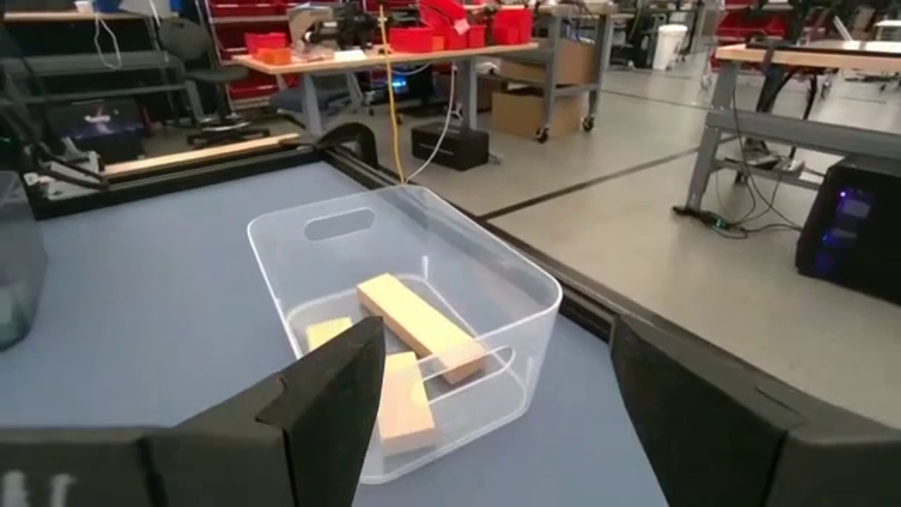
The gripper needs to line up with the white bin near column 335, row 241; what side-to-side move does that take? In meters, please. No need to be exact. Answer in JSON. Count right as positive.

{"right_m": -0.10}

how far to the block near column 417, row 323 from the fingertips
In meters, please. No need to be exact. Answer in JSON.

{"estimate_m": 0.21}

Would the gripper still be short of the white bin near column 335, row 241 after advancing 0.13 m in the direction it points? Answer in JSON.

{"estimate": true}

